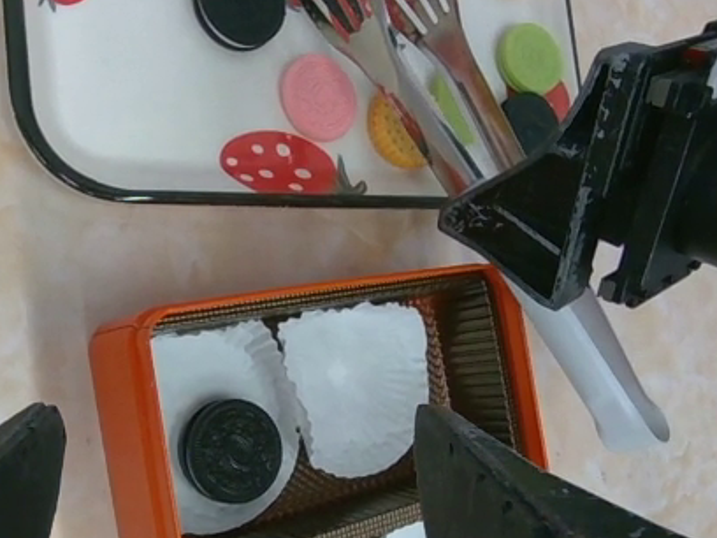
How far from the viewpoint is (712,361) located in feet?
1.928

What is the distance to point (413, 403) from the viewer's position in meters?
0.400

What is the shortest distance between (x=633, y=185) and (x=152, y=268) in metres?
0.198

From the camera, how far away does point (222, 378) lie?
0.334 metres

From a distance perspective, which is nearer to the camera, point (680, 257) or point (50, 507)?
point (50, 507)

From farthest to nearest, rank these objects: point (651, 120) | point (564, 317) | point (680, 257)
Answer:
1. point (564, 317)
2. point (680, 257)
3. point (651, 120)

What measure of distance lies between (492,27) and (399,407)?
24.5 cm

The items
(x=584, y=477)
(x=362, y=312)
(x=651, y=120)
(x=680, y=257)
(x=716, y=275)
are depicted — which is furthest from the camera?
(x=716, y=275)

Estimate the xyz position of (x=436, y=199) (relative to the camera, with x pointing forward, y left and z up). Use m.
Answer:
(0.427, -0.040, 0.037)

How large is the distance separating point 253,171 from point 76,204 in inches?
3.57

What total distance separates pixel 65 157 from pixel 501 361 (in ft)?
0.755

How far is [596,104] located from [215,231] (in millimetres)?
170

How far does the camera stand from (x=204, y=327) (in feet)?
1.059

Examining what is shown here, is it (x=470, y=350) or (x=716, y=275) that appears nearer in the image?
(x=470, y=350)

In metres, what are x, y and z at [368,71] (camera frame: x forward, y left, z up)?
(0.416, -0.003, 0.104)

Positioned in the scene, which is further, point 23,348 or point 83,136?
point 83,136

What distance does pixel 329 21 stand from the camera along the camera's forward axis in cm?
40.3

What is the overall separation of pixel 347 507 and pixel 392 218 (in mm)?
158

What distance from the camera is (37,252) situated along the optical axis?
303mm

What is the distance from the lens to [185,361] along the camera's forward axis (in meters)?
0.325

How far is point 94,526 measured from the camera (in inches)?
11.73

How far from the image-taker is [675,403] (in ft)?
1.815

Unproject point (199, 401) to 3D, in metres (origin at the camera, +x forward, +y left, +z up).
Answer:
(0.328, 0.071, -0.059)
